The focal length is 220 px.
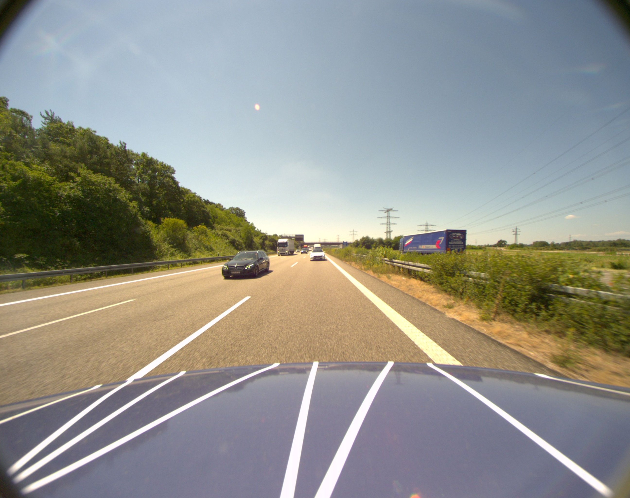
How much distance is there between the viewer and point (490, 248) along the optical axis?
6.72m

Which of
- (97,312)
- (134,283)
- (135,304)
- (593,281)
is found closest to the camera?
(593,281)

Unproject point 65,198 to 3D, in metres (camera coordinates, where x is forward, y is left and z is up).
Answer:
(15.81, 17.94, 3.80)

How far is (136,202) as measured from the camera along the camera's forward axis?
2106 cm

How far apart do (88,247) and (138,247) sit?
15.5ft

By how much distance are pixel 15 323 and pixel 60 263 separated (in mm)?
12840

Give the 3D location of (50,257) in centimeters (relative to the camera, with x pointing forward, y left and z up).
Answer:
(1435, 1723, -40)

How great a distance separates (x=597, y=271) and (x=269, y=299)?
25.7 meters

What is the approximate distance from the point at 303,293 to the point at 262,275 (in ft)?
21.7

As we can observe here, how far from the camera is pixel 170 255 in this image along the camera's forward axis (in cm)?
2546

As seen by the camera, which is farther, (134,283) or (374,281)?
(134,283)

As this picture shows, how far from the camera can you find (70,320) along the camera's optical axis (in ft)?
18.3

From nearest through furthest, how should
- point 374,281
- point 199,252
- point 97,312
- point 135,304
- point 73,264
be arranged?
point 97,312
point 135,304
point 374,281
point 73,264
point 199,252

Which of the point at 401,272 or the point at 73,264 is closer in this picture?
the point at 401,272

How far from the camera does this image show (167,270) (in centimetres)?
1944

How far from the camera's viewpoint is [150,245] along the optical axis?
2514 centimetres

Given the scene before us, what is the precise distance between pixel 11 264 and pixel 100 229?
17.6 ft

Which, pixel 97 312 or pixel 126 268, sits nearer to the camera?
pixel 97 312

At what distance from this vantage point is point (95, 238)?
17.7 metres

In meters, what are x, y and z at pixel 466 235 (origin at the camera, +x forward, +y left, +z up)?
(25.60, -17.32, 1.78)

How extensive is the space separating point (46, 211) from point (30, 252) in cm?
293

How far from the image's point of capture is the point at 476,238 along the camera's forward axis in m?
25.6

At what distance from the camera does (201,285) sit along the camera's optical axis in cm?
1084
